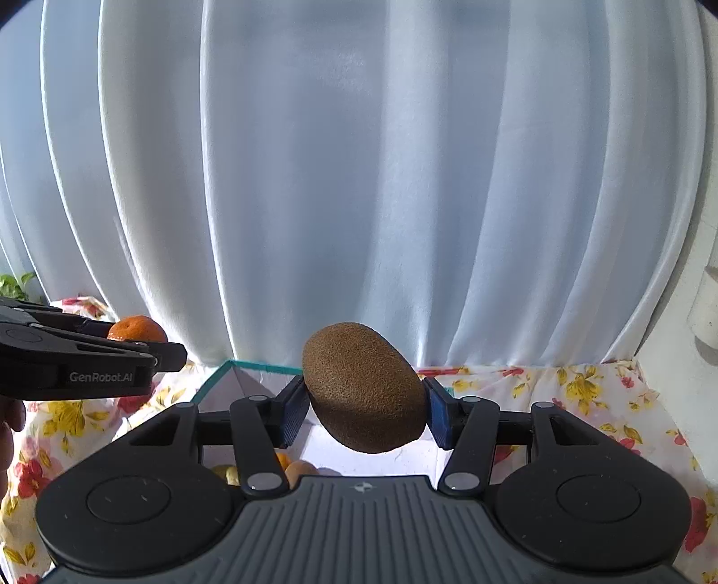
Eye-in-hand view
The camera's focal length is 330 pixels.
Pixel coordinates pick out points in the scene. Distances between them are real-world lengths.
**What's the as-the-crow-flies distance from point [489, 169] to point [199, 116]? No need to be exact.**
approx. 14 in

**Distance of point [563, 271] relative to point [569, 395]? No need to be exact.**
approx. 8 in

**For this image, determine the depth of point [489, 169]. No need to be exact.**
approx. 14 in

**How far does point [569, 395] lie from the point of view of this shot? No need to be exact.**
approx. 18 in

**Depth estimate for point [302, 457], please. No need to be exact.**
approx. 16 in

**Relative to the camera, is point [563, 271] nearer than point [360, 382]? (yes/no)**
no

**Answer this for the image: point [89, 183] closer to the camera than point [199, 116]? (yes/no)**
no

